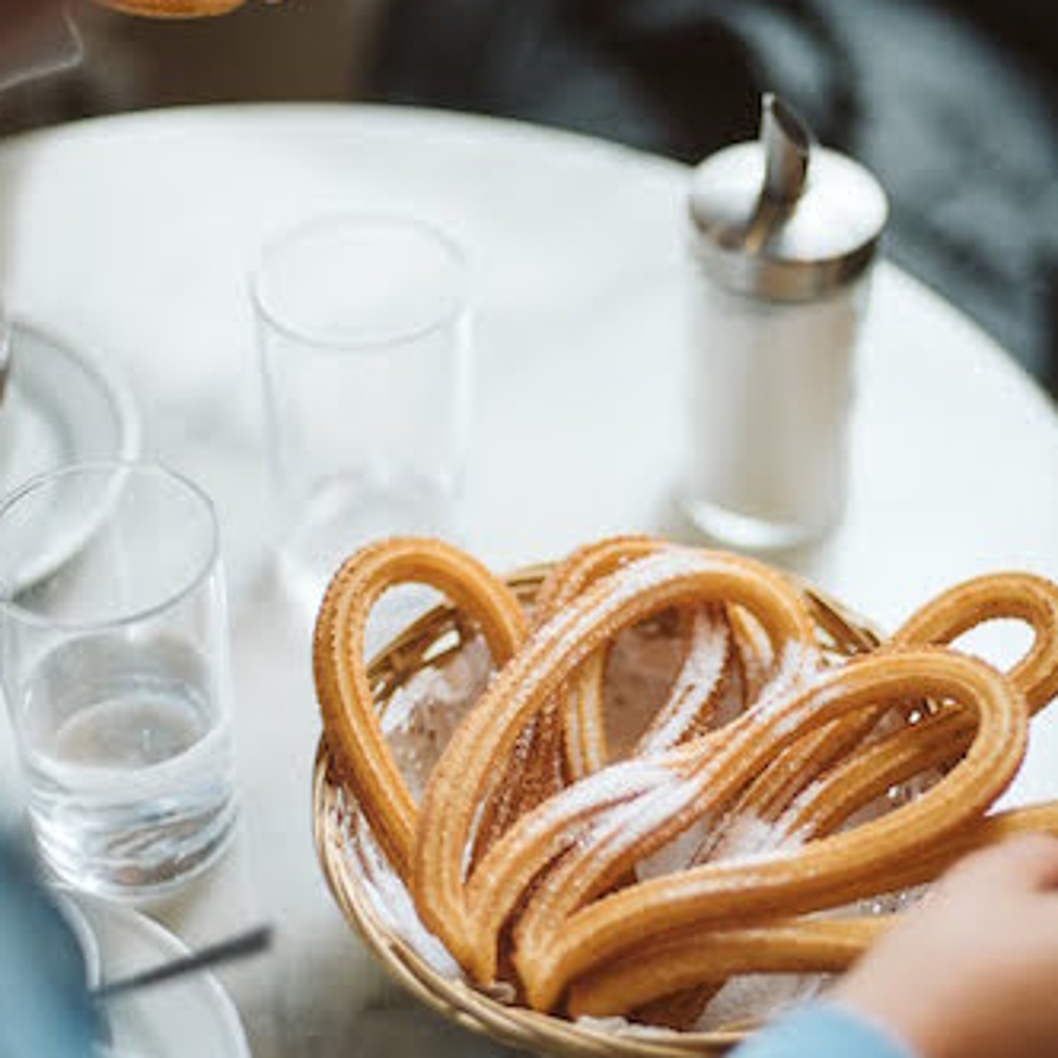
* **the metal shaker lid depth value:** 41.5 inches.
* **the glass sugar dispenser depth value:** 42.2 inches.
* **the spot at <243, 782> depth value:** 40.3 inches.
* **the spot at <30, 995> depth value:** 33.2 inches.
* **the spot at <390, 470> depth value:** 44.3 inches.
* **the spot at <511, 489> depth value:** 44.4 inches.
